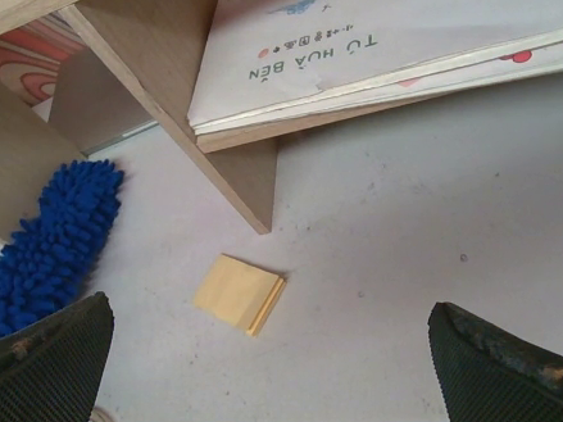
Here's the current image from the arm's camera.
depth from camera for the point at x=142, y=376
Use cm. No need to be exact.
41 centimeters.
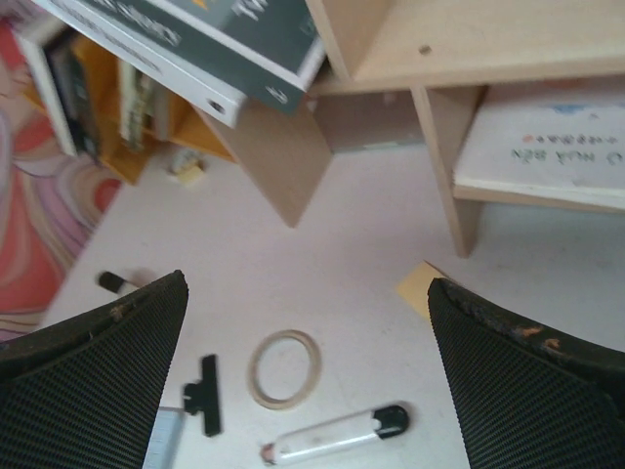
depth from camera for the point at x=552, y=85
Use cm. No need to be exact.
35 centimeters.
